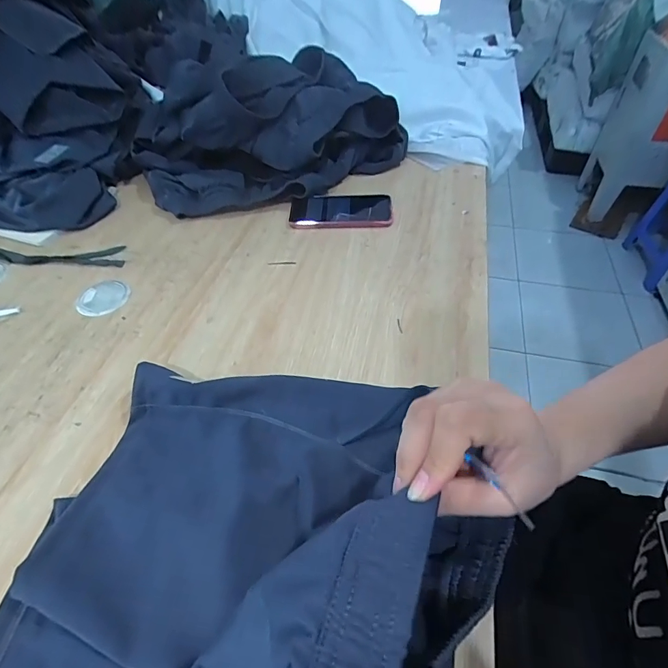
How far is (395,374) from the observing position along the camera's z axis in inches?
18.08

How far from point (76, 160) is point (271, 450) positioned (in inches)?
23.83

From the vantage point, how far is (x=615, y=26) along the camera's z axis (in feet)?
5.426

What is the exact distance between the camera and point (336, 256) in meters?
0.588

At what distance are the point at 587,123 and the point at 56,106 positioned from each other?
2204 millimetres

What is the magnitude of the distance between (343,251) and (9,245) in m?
0.508

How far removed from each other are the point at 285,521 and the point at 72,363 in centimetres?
31.9

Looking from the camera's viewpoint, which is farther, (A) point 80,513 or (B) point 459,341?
(B) point 459,341

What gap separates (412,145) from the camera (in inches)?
30.63

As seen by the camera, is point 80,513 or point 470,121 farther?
point 470,121

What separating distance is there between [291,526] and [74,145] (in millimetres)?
701

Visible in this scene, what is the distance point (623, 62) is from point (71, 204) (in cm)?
208.5

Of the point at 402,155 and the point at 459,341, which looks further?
the point at 402,155

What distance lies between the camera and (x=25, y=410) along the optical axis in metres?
0.437

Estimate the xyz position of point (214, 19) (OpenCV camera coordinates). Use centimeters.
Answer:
(-30.9, -81.2, 104.1)

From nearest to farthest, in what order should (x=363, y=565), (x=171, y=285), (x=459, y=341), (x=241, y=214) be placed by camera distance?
(x=363, y=565) < (x=459, y=341) < (x=171, y=285) < (x=241, y=214)

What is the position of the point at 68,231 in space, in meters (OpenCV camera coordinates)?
(-0.419, -0.163, 0.645)

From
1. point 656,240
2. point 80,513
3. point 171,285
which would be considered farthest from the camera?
point 656,240

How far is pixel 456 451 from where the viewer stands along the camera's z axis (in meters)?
0.187

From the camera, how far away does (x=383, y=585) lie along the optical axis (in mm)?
182

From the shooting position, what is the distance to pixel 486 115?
83.0 cm

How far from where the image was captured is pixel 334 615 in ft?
0.587

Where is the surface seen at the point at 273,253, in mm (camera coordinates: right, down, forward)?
(-88, -118, 591)
